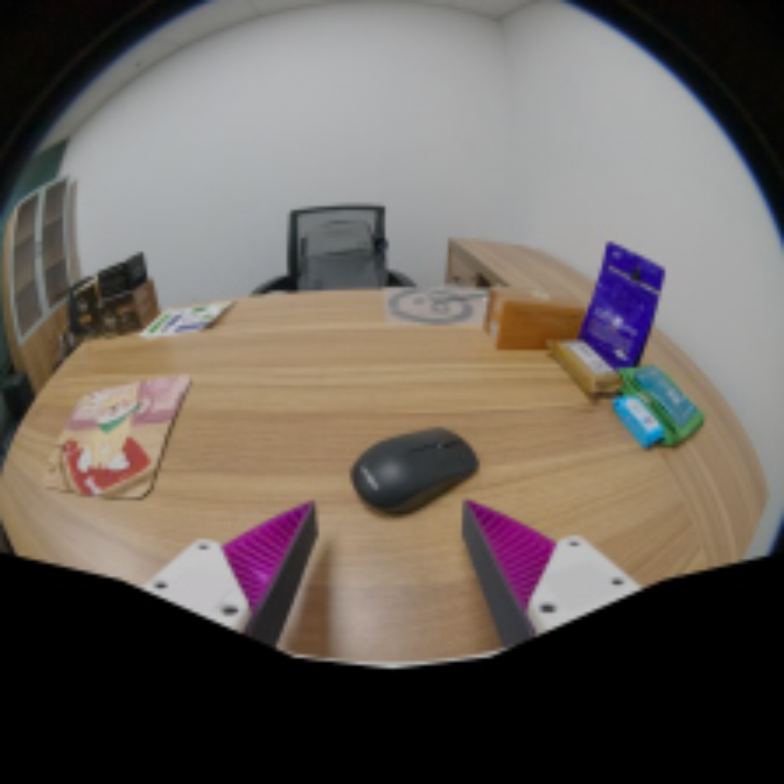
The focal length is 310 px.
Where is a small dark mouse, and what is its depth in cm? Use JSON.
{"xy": [397, 474], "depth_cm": 21.7}
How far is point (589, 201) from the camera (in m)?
0.81
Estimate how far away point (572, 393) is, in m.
0.35
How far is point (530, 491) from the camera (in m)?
0.24
